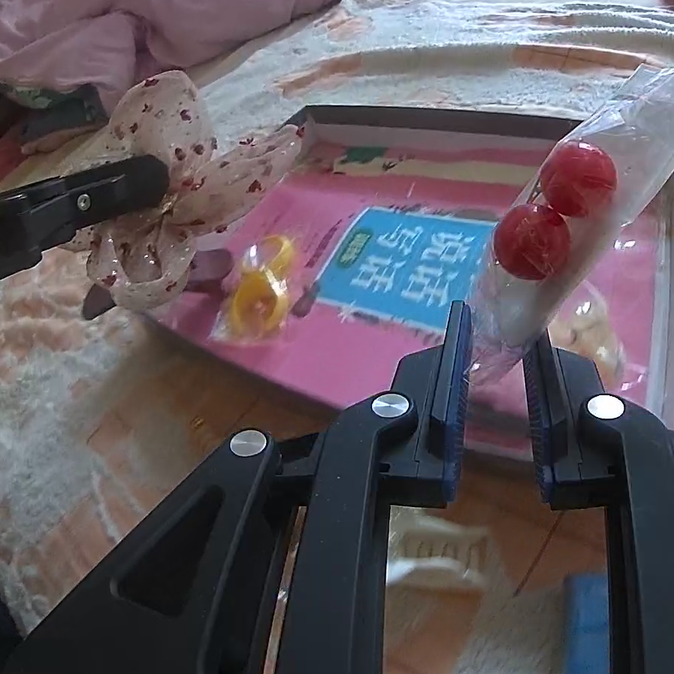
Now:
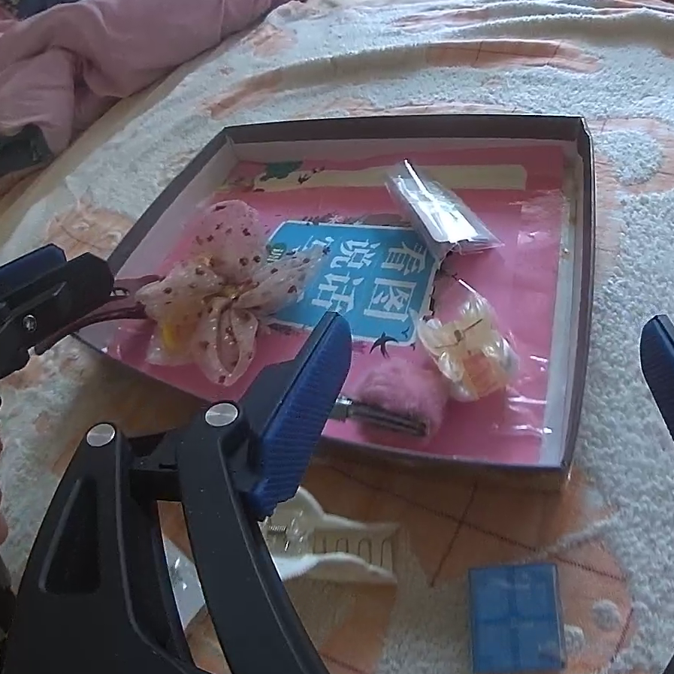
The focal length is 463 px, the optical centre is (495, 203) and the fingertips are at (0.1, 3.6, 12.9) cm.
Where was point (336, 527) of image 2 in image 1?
[427, 531]
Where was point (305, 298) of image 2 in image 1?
[394, 288]
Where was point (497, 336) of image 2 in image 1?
[613, 339]
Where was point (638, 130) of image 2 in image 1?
out of view
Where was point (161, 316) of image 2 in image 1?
[229, 293]
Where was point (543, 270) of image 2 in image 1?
[641, 280]
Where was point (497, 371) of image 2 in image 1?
[605, 375]
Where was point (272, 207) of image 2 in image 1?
[355, 192]
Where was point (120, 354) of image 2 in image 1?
[178, 327]
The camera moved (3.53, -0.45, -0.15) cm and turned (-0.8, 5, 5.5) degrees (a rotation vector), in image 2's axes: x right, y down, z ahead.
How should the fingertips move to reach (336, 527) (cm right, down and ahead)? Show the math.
In image 1: (427, 531)
Lens distortion: too large to triangulate
Estimated depth: about 12.6 cm
Right of the camera: about -5.6 cm
Down from the camera: about 11.4 cm
Offset = (right, down, depth) - fingertips = (-5.6, 11.4, 12.6) - (0.1, 3.6, 12.9) = (-5.7, 7.8, -0.3) cm
Between the fingers? no
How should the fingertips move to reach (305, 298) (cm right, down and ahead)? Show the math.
In image 1: (394, 288)
Lens distortion: too large to triangulate
Estimated depth: about 24.1 cm
Right of the camera: about -10.7 cm
Down from the camera: about 5.4 cm
Offset = (right, down, depth) - fingertips = (-10.7, 5.4, 24.1) - (0.1, 3.6, 12.9) = (-10.8, 1.8, 11.2) cm
Between the fingers? no
